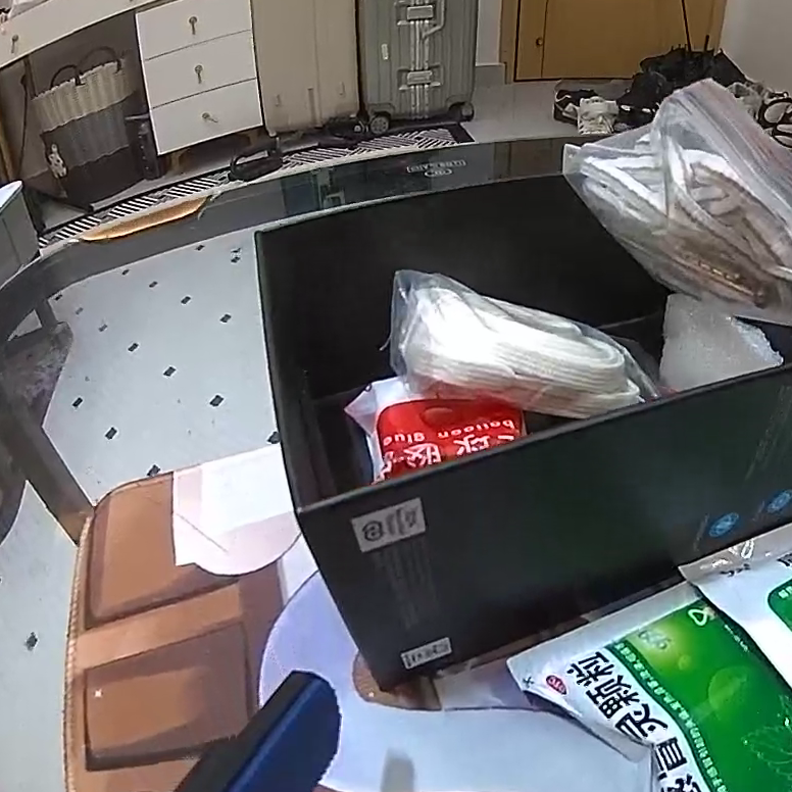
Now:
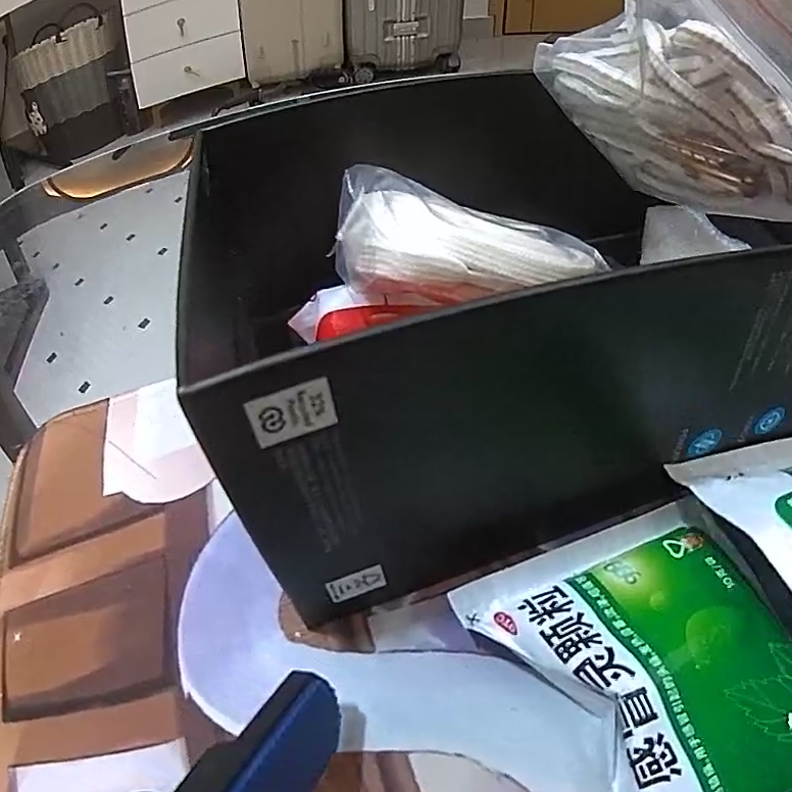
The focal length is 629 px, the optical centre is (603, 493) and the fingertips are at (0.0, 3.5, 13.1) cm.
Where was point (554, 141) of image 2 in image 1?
[583, 238]
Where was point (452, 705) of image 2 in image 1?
[510, 754]
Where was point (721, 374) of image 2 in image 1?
[736, 471]
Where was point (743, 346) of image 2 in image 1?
[755, 449]
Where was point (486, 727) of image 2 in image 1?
[537, 771]
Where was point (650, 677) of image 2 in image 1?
[680, 728]
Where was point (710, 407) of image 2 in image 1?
[727, 497]
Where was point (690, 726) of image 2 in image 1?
[713, 768]
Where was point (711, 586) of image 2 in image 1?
[730, 649]
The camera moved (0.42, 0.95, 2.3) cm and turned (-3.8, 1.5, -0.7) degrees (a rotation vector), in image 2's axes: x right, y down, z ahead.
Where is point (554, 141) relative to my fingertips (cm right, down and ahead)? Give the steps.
Match in image 1: (583, 238)
Lens distortion: too large to triangulate
Depth by eye ≈ 18.3 cm
Right of the camera ≈ -1.6 cm
Down from the camera ≈ -11.6 cm
Offset = (right, down, depth) - fingertips = (-1.6, -11.6, 18.3) - (0.0, 3.5, 13.1) = (-1.6, -15.1, 5.2) cm
Would closing now pinch that exact spot? no
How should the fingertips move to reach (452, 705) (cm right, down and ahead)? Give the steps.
Match in image 1: (510, 754)
Lens distortion: large, but it has little effect on this depth
Corrected for the turn = (510, 754) rotated by (3.8, -1.5, 0.7) degrees = (493, 706)
Parallax in x = 493 - 452 = 41 px
Pixels from centre = 493 - 603 = -110 px
Depth = (focal length * move right - pixels from centre * move ahead) / parallax = (629 * 0.42 - (-110) * 2.3) / 41 = (264.18 - (-253)) / 41 = 517.18 / 41 = 12.6 cm
Right of the camera ≈ -3.2 cm
Down from the camera ≈ 4.5 cm
Offset = (right, down, depth) - fingertips = (-3.2, 4.5, 12.6) - (0.0, 3.5, 13.1) = (-3.2, 1.0, -0.5) cm
Would closing now pinch that exact spot? maybe
